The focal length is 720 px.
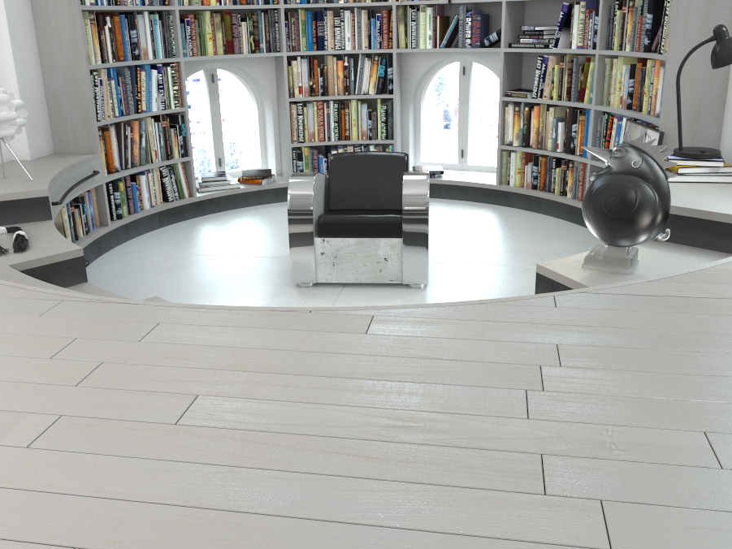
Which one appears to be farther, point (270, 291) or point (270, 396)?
point (270, 291)

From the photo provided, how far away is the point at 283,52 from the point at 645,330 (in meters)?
4.71

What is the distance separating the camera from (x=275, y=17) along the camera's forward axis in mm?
5973

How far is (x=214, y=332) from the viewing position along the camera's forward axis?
80.3 inches

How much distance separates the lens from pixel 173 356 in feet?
6.24

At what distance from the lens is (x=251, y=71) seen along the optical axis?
6.27 m

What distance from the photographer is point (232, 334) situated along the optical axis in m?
2.02

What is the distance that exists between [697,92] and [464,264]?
170 centimetres

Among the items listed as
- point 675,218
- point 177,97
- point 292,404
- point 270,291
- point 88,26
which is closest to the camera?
point 292,404

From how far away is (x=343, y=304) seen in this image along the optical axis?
4077 millimetres

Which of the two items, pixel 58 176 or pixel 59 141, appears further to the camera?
pixel 59 141

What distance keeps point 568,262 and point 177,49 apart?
148 inches

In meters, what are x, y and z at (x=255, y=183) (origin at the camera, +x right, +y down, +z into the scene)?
(-0.97, -0.79, 6.27)

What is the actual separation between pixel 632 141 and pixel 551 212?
116 inches

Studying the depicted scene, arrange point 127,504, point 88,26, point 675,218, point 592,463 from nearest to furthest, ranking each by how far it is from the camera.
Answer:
1. point 127,504
2. point 592,463
3. point 675,218
4. point 88,26

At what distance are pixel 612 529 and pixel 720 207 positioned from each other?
2397 mm

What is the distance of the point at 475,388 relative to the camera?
67.0 inches

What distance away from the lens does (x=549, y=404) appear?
5.34ft

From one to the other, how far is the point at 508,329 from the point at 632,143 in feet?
4.01

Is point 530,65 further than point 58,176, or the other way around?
point 530,65

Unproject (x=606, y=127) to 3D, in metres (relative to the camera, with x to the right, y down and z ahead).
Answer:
(1.71, -1.05, 5.11)

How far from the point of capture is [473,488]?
1350mm

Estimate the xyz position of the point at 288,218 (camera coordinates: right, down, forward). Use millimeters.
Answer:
(-450, -329, 4186)
